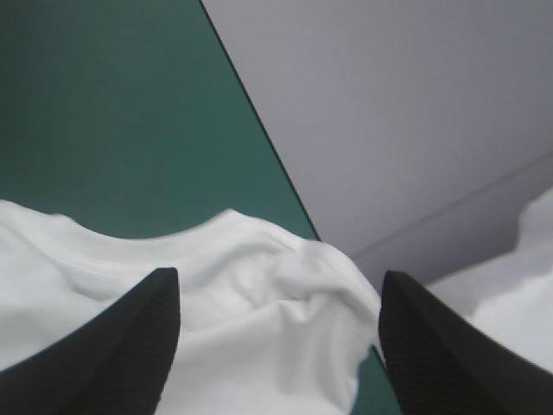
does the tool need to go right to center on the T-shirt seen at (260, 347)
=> No
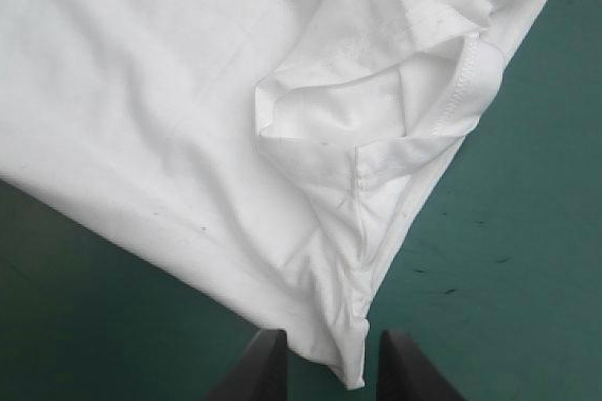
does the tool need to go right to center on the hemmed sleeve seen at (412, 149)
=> Yes
